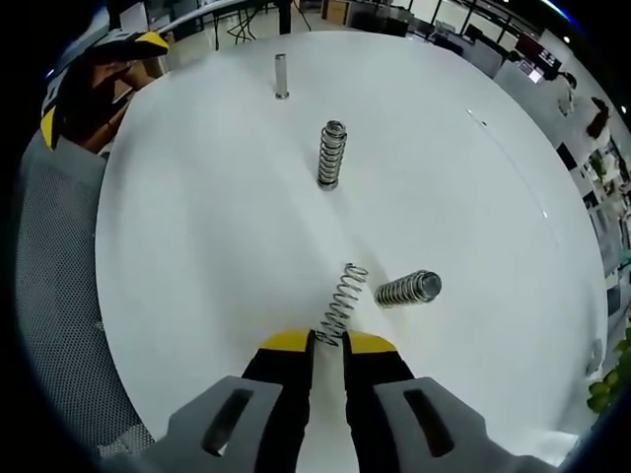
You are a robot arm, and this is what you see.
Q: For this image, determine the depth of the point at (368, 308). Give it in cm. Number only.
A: 13
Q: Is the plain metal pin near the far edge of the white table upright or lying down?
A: Standing upright
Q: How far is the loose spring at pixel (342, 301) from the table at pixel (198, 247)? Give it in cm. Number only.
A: 11
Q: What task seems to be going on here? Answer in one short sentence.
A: A gripper is handling small springs and metal pins on a white table.
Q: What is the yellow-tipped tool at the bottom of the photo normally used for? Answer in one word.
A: Gripping
